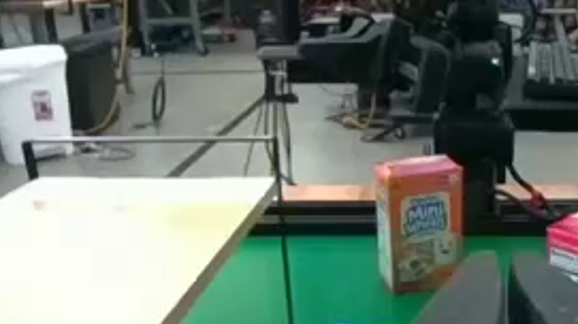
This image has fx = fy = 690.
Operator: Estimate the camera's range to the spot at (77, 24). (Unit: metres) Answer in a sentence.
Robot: From where the picture was taken, the spot at (77, 24) is about 5.222 m away.
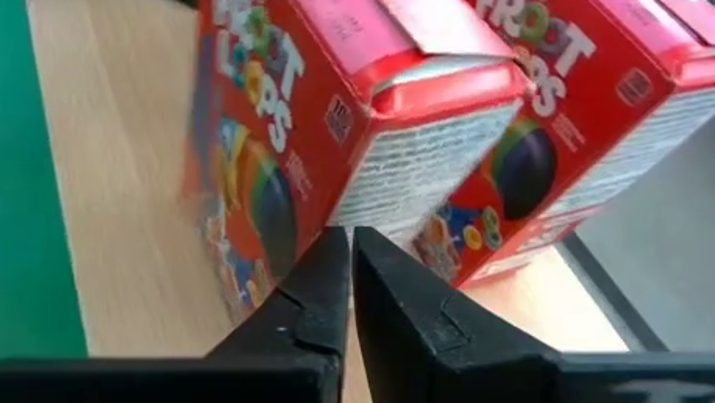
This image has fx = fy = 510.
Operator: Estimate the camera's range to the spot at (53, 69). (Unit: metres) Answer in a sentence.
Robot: From where the picture was taken, the spot at (53, 69) is about 0.213 m away.
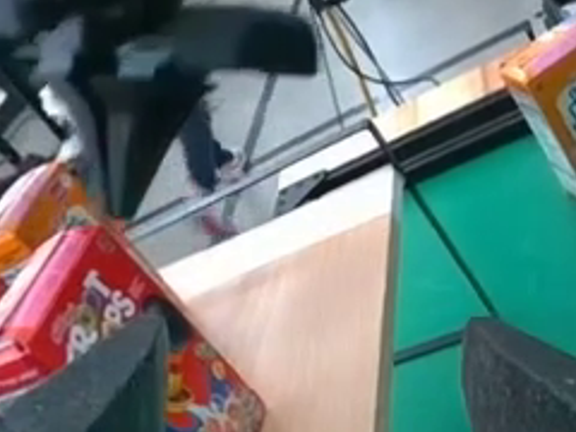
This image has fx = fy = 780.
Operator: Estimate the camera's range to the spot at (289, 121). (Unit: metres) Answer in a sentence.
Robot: From where the picture was taken, the spot at (289, 121) is about 3.504 m away.
